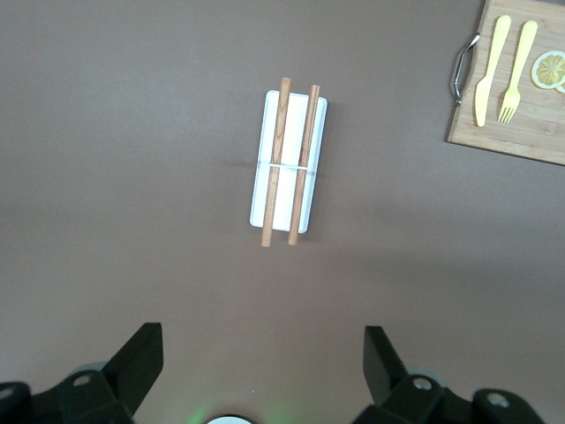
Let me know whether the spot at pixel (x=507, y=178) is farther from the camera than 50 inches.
no
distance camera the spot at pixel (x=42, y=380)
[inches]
27.6 inches
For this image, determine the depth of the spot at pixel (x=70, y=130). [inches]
24.0 inches
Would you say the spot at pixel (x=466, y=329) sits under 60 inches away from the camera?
yes
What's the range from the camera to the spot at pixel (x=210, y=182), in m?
0.622 meters
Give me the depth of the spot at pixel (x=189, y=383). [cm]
69.5 centimeters
